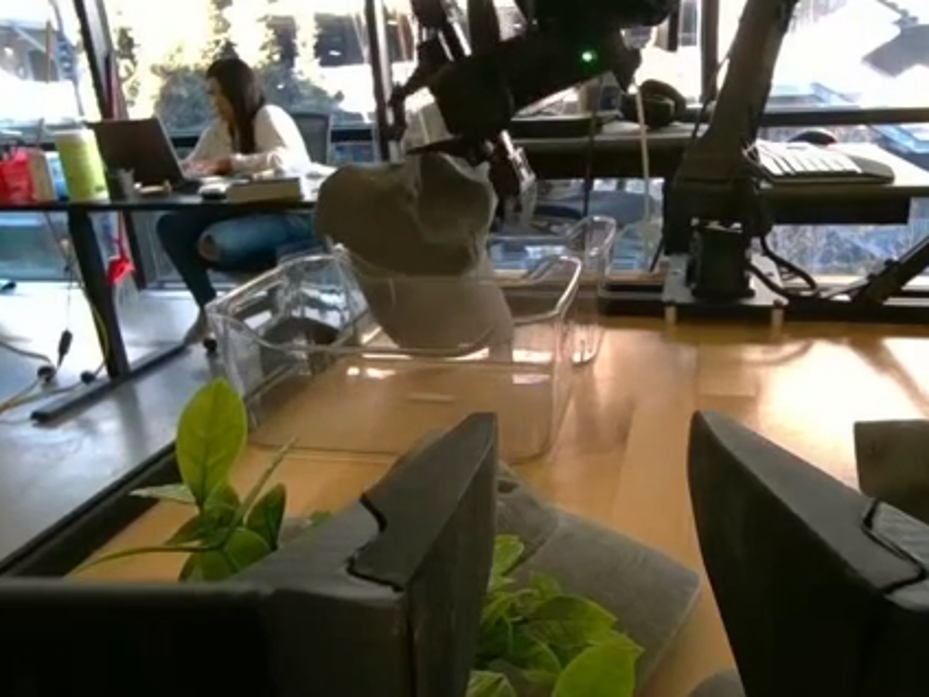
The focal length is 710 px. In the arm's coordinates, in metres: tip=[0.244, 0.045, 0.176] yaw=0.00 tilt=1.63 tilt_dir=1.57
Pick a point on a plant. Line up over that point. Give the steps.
Plant: pixel (520, 641)
Spot straight below the gripper: below the image
Gap right in the image ≈ -0.019 m
Gap up in the image ≈ 0.084 m
Image right, in the arm's axes = (cos(yaw), sin(yaw)) = (cos(0.00), sin(0.00)) = (1.000, 0.000)
Image up, in the arm's axes = (-sin(yaw), cos(yaw)) = (0.000, 1.000)
Move = gap right × image right + gap up × image up = -0.019 × (1.000, 0.000) + 0.084 × (0.000, 1.000) = (-0.019, 0.084) m
New position = tip + move = (0.244, 0.045) + (-0.019, 0.084) = (0.225, 0.129) m
Length of the move = √((-0.019)² + 0.084²) = 0.086 m
Lined up already (within 0.02 m)? 0.086 ≥ 0.02, so no
